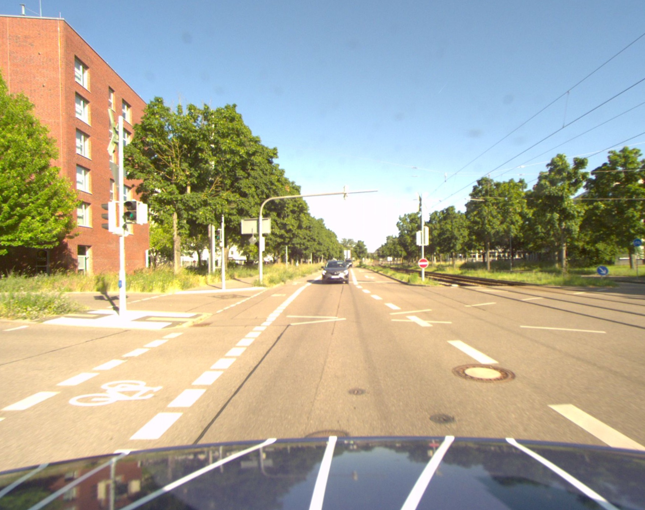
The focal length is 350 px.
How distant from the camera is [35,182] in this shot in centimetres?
2053

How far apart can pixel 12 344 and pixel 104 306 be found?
5178 millimetres

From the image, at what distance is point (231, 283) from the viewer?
22.1m

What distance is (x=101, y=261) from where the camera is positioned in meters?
32.7

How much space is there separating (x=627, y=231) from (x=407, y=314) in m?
32.7

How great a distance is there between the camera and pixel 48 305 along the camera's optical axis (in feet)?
31.3

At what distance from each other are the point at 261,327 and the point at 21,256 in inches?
1146

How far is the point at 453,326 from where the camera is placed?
329 inches

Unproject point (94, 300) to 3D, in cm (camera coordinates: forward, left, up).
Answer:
(1358, 874, -177)

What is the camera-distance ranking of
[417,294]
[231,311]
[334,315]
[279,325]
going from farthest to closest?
1. [417,294]
2. [231,311]
3. [334,315]
4. [279,325]

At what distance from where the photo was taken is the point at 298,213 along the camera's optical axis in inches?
1484

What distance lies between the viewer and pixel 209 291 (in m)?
17.8

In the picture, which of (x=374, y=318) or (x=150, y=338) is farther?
(x=374, y=318)

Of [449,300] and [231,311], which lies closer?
[231,311]

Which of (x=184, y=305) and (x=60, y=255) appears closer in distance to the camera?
(x=184, y=305)

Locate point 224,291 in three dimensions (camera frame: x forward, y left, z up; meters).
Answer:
(17.96, 5.00, -1.90)

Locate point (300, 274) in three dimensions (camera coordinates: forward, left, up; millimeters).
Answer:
(31123, 1885, -1793)

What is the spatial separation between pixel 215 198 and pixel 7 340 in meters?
14.9

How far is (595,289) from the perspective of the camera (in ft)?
56.5

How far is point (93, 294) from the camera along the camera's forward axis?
1488cm

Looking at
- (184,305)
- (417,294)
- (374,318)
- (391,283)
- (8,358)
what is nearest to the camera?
(8,358)

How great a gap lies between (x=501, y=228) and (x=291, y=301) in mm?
24312

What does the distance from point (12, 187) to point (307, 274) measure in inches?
832
